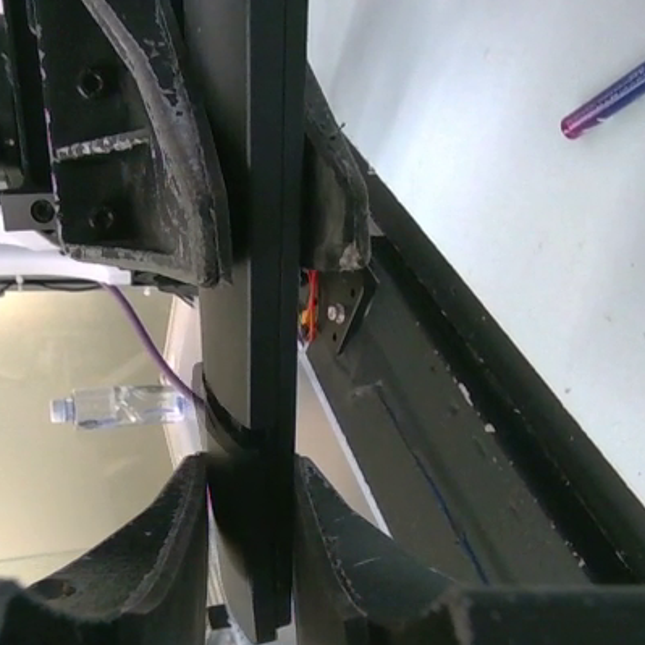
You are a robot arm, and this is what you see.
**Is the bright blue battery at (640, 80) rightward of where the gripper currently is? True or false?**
True

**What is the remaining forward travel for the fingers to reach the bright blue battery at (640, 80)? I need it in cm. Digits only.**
15.1

